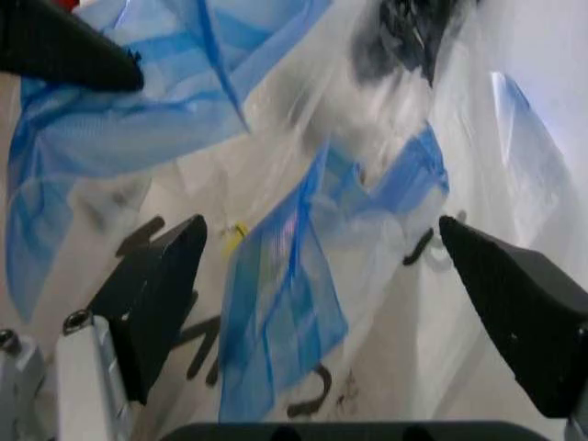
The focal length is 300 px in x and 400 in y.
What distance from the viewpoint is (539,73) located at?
0.227 meters

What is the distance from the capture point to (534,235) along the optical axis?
210mm

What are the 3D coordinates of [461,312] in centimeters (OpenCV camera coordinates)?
(13.8, 5.5, 24.1)

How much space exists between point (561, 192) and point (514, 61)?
8.6 centimetres

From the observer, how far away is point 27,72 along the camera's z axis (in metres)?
0.090

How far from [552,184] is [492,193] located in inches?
2.04

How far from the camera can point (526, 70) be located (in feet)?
0.758

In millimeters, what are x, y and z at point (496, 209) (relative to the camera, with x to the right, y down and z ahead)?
(153, -7, 220)

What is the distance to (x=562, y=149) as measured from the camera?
22.7cm

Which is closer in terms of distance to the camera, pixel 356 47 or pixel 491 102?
pixel 491 102

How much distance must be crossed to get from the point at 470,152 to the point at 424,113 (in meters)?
0.044

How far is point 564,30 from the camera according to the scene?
0.215 metres

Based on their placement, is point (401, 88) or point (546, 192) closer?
point (546, 192)

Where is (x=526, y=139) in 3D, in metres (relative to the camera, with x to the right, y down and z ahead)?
(0.181, -0.048, 0.227)

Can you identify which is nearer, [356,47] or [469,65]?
[469,65]

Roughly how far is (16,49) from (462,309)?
0.931ft

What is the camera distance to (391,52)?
0.257 metres

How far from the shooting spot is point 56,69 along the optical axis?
91mm

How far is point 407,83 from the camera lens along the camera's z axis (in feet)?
0.835

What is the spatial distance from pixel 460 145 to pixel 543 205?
0.209 ft

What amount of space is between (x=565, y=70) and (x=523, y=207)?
0.275ft
